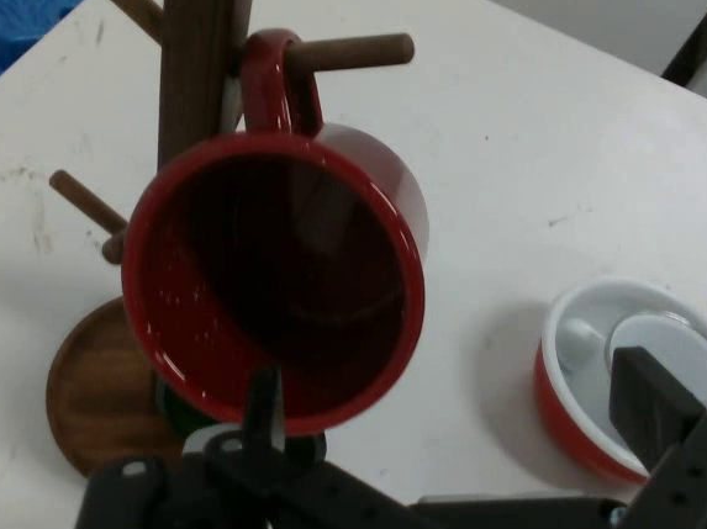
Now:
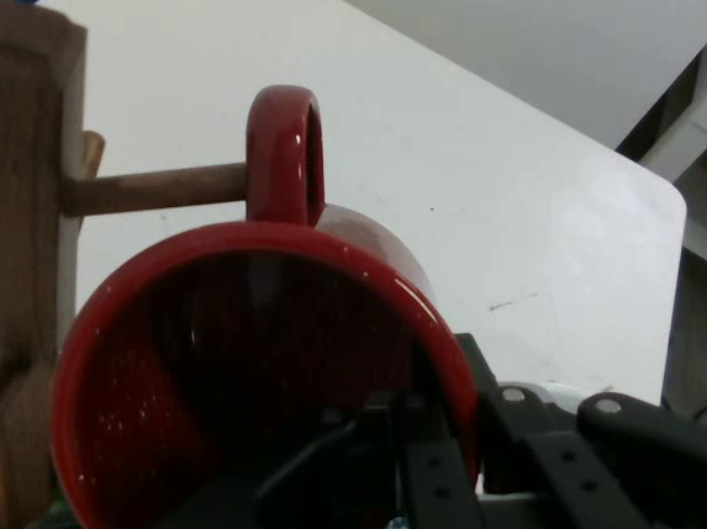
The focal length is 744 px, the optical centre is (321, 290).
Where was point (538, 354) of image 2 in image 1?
[596, 262]
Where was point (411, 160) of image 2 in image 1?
[466, 94]
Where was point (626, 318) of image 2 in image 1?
[677, 229]
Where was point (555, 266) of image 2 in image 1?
[608, 185]
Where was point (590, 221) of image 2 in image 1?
[639, 142]
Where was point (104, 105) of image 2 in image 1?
hidden
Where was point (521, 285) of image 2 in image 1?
[576, 202]
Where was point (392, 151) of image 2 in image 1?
[448, 86]
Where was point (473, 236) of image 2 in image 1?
[528, 160]
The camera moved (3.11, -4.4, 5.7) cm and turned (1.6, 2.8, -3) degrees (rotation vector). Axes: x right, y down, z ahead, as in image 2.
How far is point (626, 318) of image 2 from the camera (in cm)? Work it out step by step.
Match in image 1: (677, 229)
Lens distortion: small
Without the rotation = (677, 229) rotated by (-1.6, -2.8, 3) degrees = (635, 268)
Shift in y = 268 - 318 = -50 px
Pixels from centre = 268 - 290 = -22 px
Depth = (focal length * move down - pixels from centre * move ahead) / shift = (744 * (-4.4) - (-22) * 5.7) / (-50) = (-3273.6 - (-125.4)) / (-50) = -3148.2 / (-50) = 63.0 cm
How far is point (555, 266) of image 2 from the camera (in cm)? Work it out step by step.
Match in image 1: (608, 185)
Lens distortion: small
Without the rotation = (608, 185) rotated by (-1.6, -2.8, 3) degrees = (571, 222)
Shift in y = 222 - 266 = -44 px
Pixels from centre = 222 - 290 = -68 px
Depth = (focal length * move down - pixels from centre * move ahead) / shift = (744 * (-4.4) - (-68) * 5.7) / (-44) = (-3273.6 - (-387.6)) / (-44) = -2886 / (-44) = 65.6 cm
